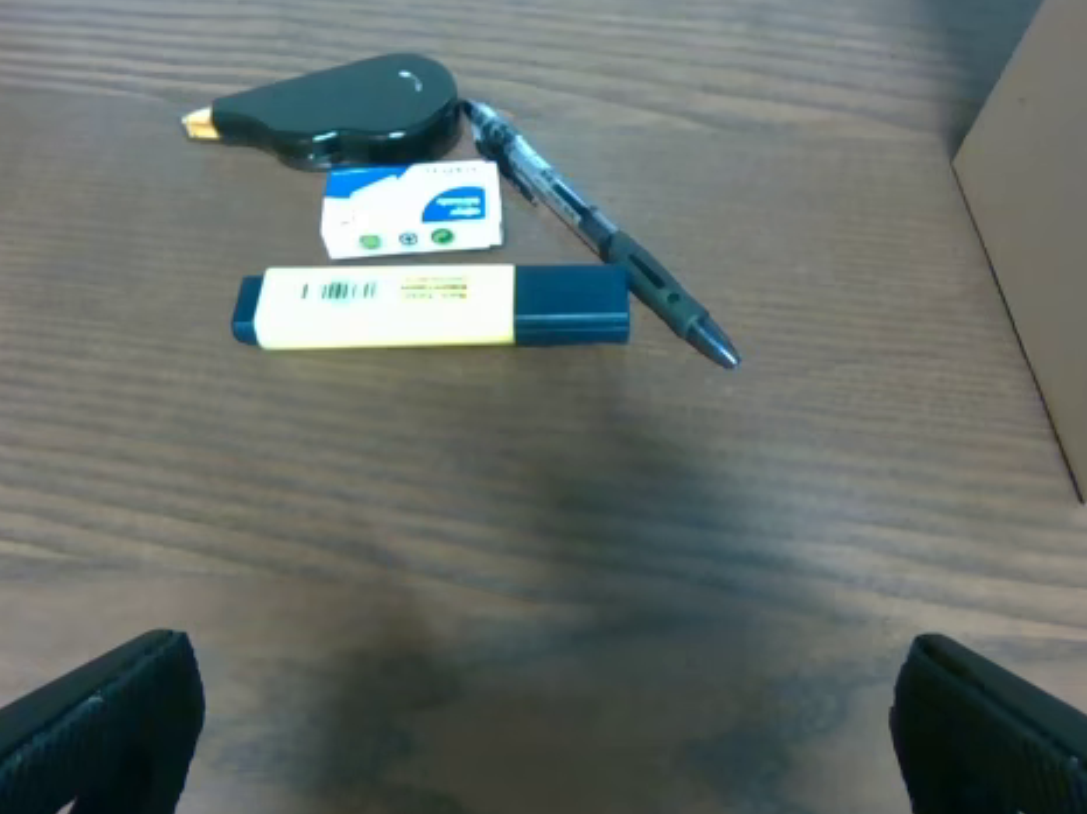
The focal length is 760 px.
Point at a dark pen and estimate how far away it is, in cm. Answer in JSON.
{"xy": [502, 145], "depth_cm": 26.2}
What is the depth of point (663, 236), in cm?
25.2
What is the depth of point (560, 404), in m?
0.218
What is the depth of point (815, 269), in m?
0.244
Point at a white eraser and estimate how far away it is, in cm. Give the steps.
Pixel: (414, 208)
Endpoints: (323, 214), (500, 203)
Apparent span = sqrt((500 - 323)^2 + (214 - 203)^2) = 177 px
Physical span: about 5.5 cm
Depth = focal length * physical span / apparent span = 760 * 5.5 / 177 = 23.6 cm
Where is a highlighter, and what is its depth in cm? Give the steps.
Pixel: (311, 309)
Endpoints: (236, 309), (625, 302)
Apparent span = sqrt((625 - 236)^2 + (309 - 302)^2) = 389 px
Physical span: about 11.3 cm
Depth = focal length * physical span / apparent span = 760 * 11.3 / 389 = 22.1 cm
